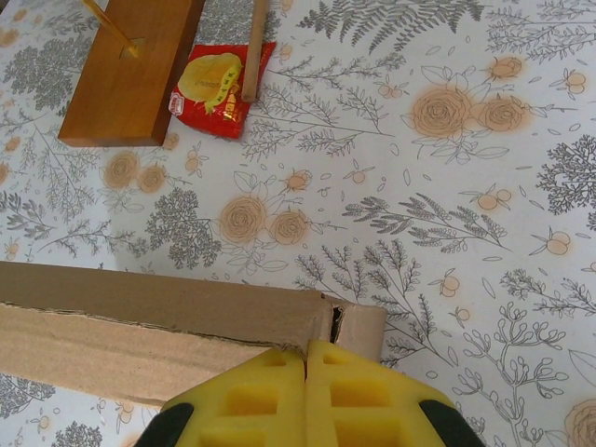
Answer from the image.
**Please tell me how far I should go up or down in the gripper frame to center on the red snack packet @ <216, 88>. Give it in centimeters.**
Up by 4.4 cm.

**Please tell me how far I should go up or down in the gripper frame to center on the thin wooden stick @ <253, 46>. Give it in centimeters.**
Up by 7.8 cm.

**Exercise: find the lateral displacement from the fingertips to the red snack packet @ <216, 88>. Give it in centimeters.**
Left by 7.3 cm.

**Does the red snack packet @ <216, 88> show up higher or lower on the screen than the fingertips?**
Higher.

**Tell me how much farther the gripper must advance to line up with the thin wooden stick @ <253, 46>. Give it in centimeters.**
~28.9 cm.

